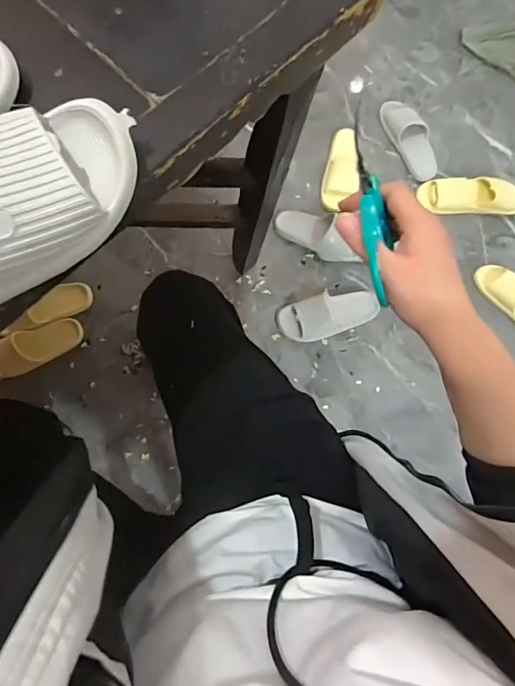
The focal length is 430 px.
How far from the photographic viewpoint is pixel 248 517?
45.3 cm

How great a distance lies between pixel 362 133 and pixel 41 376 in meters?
1.208

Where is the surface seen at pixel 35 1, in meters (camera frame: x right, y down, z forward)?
(-0.199, -0.307, 0.339)

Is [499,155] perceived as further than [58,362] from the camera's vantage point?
Yes

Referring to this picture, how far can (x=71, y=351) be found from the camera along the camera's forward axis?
116.0cm

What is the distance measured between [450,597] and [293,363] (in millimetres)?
933

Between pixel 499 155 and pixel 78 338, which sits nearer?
pixel 78 338

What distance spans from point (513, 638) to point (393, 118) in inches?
53.87

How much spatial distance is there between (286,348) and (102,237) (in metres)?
0.925

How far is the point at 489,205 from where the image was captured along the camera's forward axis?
1283 millimetres

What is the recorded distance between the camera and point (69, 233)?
0.924ft

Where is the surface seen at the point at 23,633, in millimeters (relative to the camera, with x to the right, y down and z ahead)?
(-104, 127, 194)

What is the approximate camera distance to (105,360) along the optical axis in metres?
1.159

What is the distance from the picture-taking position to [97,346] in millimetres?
1167

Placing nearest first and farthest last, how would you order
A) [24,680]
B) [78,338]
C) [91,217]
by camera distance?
1. [24,680]
2. [91,217]
3. [78,338]

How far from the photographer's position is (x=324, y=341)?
1.231 metres

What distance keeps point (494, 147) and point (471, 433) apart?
1.345 metres

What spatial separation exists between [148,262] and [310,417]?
79.1cm

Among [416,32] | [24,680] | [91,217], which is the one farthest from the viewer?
[416,32]

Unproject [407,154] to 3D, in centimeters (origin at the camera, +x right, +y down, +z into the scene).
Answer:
(45.5, -58.7, 132.0)

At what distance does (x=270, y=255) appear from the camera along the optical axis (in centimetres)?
121.3

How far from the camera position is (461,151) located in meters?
1.368

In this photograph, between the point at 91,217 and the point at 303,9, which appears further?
the point at 303,9
